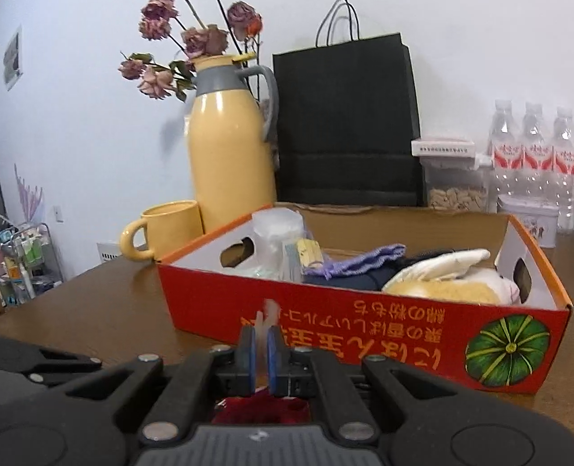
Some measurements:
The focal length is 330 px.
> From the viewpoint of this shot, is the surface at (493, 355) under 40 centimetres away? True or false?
true
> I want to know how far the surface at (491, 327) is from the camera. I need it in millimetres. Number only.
169
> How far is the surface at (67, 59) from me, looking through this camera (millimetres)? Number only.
1036
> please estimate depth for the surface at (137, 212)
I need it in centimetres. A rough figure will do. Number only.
105
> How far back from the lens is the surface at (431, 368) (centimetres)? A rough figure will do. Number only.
20
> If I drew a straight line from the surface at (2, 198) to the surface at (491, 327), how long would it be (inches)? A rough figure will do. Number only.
115
